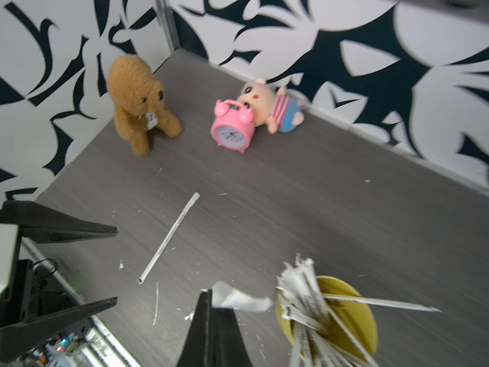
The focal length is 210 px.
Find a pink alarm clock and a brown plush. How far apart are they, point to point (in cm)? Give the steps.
Pink alarm clock: pixel (232, 129), depth ≈ 49.6 cm
Brown plush: pixel (134, 88), depth ≈ 42.2 cm
Difference in the image plane ≈ 21.4 cm
Depth difference = 49.6 - 42.2 = 7.4 cm
Straight-line distance = √(difference in the image plane² + depth difference²) = √(21.4² + 7.4²) = 22.6 cm
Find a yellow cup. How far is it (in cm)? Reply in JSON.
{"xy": [354, 312], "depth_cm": 31.4}
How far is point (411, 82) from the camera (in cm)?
42.2
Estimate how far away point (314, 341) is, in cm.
29.5
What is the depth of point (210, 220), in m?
0.503
